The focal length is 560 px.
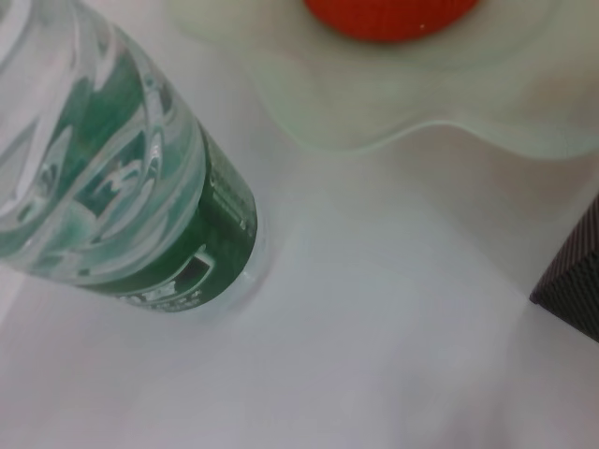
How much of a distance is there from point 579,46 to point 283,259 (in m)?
0.142

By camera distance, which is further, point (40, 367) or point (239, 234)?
point (40, 367)

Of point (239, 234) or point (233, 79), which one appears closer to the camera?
point (239, 234)

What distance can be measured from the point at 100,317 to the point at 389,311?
11.3 cm

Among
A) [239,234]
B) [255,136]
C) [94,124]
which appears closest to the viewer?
[94,124]

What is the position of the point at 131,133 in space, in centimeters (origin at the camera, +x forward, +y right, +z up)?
(11.5, -3.5, 1.9)

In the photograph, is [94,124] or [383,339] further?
[383,339]

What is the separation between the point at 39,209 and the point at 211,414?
0.125m

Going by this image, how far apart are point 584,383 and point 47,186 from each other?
17.5 cm

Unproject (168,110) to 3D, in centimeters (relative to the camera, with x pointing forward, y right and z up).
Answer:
(12.7, -3.1, 2.6)

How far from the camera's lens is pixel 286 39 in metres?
0.244

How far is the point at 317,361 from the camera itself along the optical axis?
207 millimetres

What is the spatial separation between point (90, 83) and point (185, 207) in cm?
4.0

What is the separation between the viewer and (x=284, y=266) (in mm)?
218

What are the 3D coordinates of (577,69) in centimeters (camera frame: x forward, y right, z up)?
(22.0, 10.4, 6.0)

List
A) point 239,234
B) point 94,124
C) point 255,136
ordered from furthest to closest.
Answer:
point 255,136
point 239,234
point 94,124

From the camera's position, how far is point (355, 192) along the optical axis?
222mm

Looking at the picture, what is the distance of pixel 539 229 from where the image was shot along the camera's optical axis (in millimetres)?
207

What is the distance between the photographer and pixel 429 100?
0.742ft

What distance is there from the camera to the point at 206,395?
0.688 ft

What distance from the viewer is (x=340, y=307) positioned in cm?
21.1

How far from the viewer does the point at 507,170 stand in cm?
21.4

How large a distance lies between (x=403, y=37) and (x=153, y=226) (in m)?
0.139
